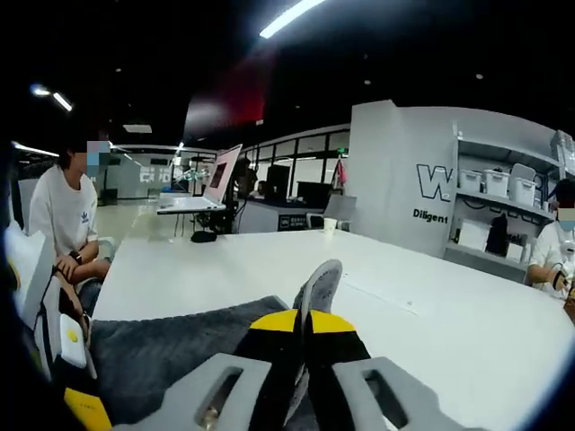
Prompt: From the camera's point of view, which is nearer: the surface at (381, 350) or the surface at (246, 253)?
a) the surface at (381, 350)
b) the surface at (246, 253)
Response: a)

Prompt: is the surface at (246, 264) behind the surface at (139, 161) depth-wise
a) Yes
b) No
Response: b)

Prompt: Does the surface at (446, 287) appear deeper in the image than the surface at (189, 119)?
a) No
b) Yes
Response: a)

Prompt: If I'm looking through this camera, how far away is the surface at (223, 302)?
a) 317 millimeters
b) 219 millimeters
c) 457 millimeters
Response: a)

